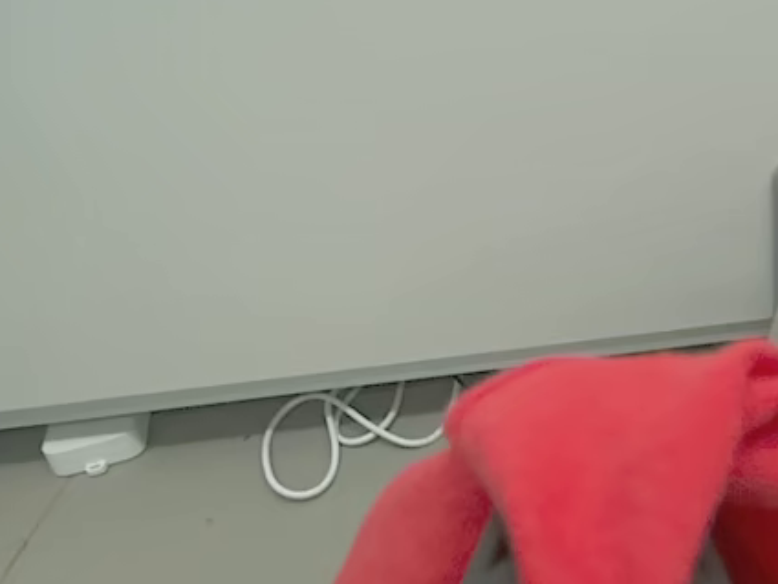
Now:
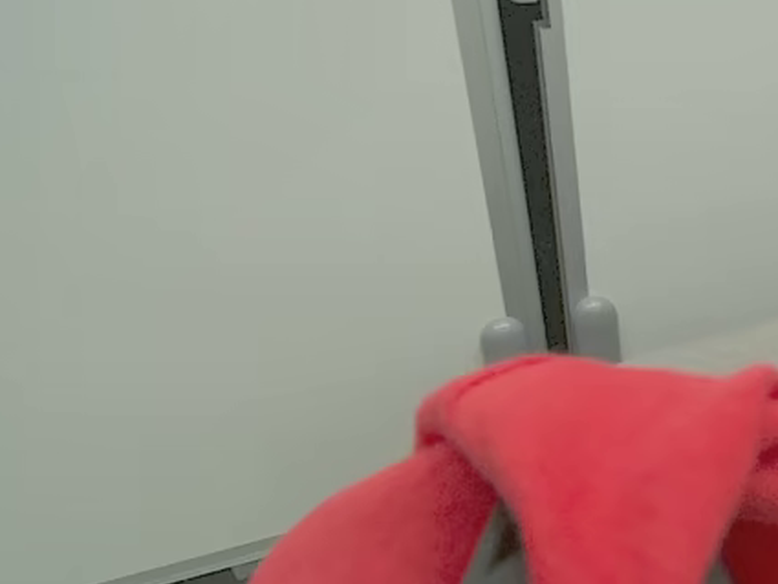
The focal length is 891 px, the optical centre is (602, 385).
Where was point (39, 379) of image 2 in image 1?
[373, 165]
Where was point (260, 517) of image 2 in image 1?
[539, 326]
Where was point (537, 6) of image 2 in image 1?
out of view
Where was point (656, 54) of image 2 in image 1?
out of view
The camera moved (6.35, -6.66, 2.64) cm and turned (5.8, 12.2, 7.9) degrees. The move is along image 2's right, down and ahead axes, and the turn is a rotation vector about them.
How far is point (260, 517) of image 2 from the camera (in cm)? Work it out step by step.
Same point in image 1: (539, 326)
Lens distortion: small
Corrected for the turn = (539, 326) rotated by (-5.8, -12.2, -7.9) degrees = (341, 439)
Parallax in x = 341 - 260 = 81 px
Pixels from centre = 341 - 602 = -261 px
Depth = (focal length * move right - pixels from centre * move ahead) / parallax = (891 * 6.35 - (-261) * 2.64) / 81 = (5657.85 - (-689.04)) / 81 = 6346.89 / 81 = 78.4 cm
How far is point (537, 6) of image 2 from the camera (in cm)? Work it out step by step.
Same point in image 1: out of view, so can't triangulate
Estimated depth ~ 63.4 cm
